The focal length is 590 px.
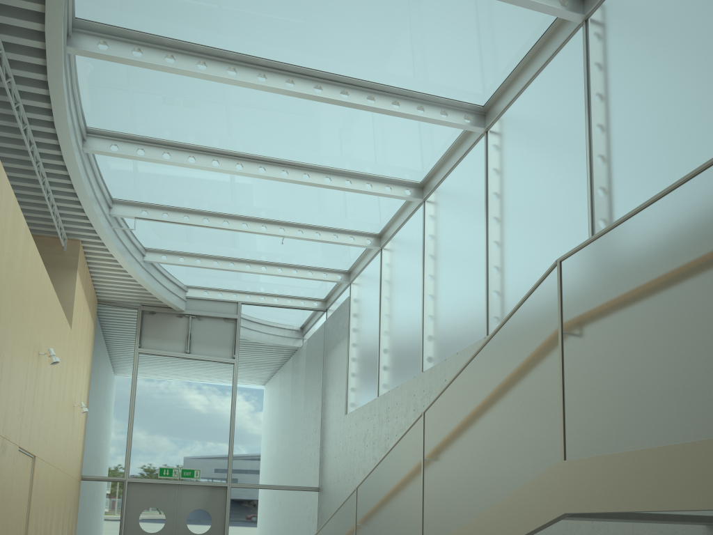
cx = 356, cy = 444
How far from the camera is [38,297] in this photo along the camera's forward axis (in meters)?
6.41

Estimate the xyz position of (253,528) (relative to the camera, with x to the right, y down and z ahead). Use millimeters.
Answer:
(-2127, 1733, 12252)

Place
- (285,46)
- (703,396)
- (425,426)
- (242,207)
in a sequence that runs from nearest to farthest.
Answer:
(703,396)
(425,426)
(285,46)
(242,207)

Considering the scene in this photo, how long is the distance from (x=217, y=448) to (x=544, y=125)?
28.1 ft

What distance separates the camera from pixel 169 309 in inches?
481

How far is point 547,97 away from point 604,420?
4.74 m

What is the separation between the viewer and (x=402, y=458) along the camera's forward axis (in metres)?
4.62

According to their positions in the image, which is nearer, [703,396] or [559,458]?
[703,396]

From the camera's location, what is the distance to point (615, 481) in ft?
8.02

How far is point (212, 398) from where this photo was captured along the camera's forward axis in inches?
485

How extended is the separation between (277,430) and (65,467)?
14.8 ft

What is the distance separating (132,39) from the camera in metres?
5.71

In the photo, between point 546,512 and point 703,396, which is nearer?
point 703,396

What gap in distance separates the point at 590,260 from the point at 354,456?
8114 millimetres

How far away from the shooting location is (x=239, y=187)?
850 centimetres

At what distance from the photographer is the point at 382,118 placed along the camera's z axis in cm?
704

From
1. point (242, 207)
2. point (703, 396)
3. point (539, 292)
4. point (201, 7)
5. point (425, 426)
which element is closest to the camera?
point (703, 396)

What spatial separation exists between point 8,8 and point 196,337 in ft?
25.3

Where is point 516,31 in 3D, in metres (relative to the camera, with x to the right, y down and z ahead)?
(1.56, -4.02, 5.76)

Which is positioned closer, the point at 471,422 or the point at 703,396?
the point at 703,396

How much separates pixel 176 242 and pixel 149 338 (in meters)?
2.51

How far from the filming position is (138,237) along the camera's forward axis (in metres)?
10.1

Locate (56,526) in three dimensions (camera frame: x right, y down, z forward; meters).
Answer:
(-4.43, 1.21, 8.73)
